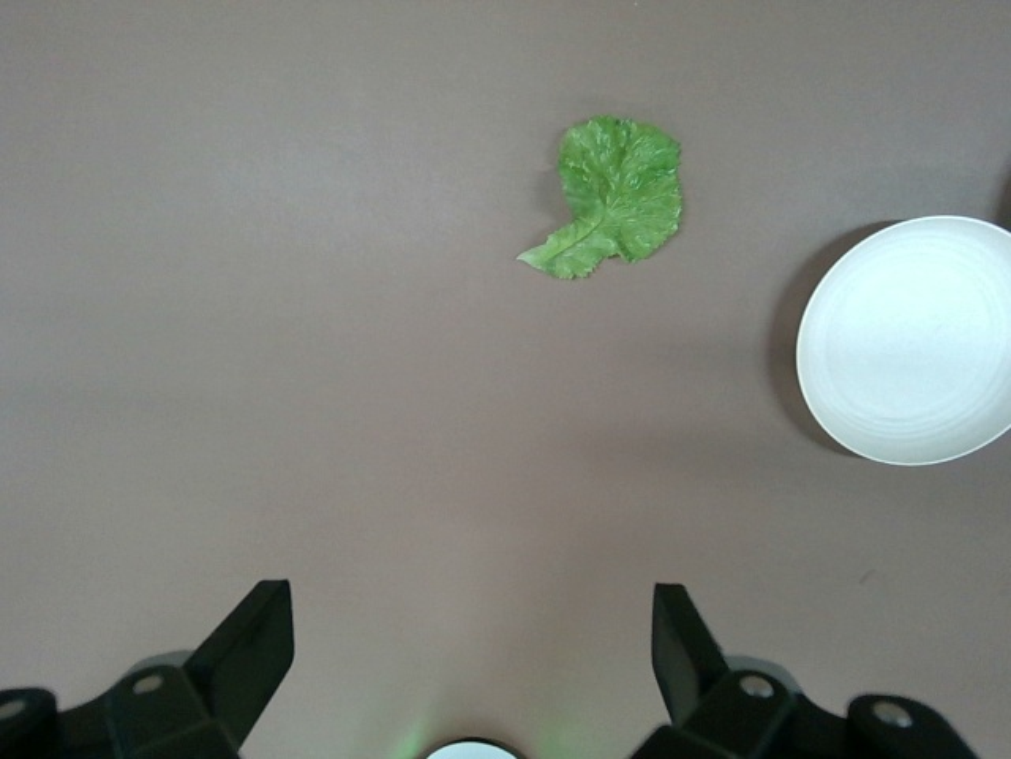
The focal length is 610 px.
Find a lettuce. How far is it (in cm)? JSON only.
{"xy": [610, 195], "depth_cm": 55.8}
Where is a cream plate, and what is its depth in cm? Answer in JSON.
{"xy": [909, 337], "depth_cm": 56.1}
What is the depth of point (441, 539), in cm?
64.7
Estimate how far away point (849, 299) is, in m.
0.558
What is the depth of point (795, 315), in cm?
57.7
